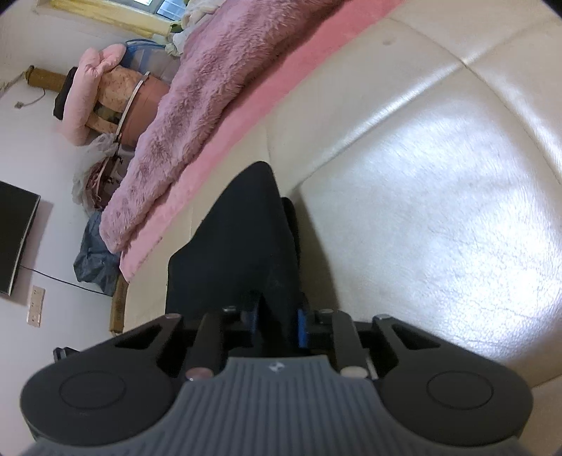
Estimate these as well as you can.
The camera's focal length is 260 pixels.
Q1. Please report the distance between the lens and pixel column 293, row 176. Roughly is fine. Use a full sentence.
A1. Measured from the camera, pixel column 293, row 176 is 221 millimetres away.

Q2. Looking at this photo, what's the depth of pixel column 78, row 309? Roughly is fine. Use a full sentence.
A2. The estimated depth of pixel column 78, row 309 from the camera is 1241 millimetres.

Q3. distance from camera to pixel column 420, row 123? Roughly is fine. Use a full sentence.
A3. The camera's distance to pixel column 420, row 123 comes out to 134 millimetres.

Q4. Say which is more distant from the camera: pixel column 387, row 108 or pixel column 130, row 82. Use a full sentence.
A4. In this photo, of pixel column 387, row 108 and pixel column 130, row 82, the more distant one is pixel column 130, row 82.

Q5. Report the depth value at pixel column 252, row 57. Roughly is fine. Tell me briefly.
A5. The depth of pixel column 252, row 57 is 293 millimetres.

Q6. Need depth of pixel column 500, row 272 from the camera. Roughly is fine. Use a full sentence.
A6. The distance from the camera to pixel column 500, row 272 is 85 millimetres.

